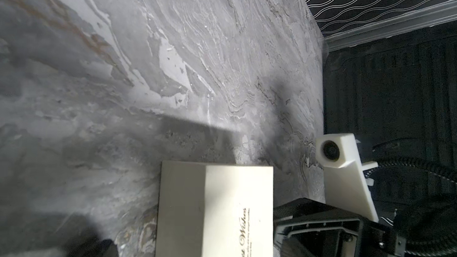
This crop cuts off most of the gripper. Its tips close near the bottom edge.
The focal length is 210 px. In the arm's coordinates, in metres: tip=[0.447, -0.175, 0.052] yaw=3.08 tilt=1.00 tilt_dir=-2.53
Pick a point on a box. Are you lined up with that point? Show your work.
Box: pixel (213, 240)
Where the gripper would land if it went straight down: (149, 232)
Error right in the picture ≈ 0.016 m
Error up in the picture ≈ -0.002 m
Picture right, in the arm's axes = (cos(yaw), sin(yaw)) = (cos(3.08), sin(3.08)) = (-0.998, 0.062)
Picture up, in the arm's axes = (-sin(yaw), cos(yaw)) = (-0.062, -0.998)
Move = error right · picture right + error up · picture up = 0.016 · (-0.998, 0.062) + (-0.002) · (-0.062, -0.998) = (-0.016, 0.003) m
Goal = tip + move = (0.447, -0.175) + (-0.016, 0.003) = (0.431, -0.172) m
Length of the move = √((-0.016)² + 0.003²) = 0.016 m
Lined up (within 0.02 m)? 0.016 < 0.02, so yes
